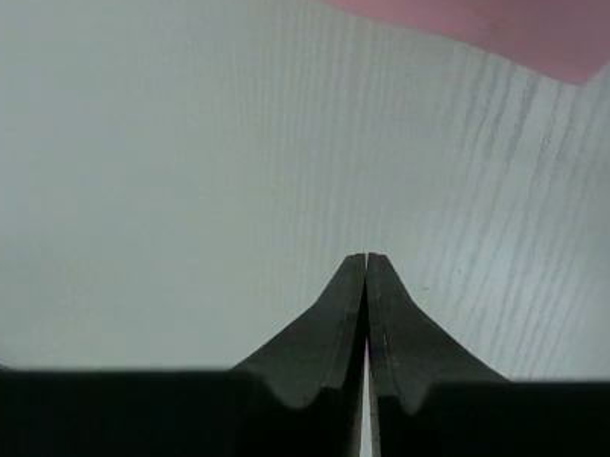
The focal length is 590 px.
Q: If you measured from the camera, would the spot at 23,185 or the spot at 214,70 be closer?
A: the spot at 214,70
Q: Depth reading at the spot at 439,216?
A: 23.5 centimetres
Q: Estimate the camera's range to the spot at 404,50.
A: 19.9 centimetres
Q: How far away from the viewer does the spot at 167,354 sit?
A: 40.2 centimetres
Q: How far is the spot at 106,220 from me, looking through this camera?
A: 34.1 centimetres
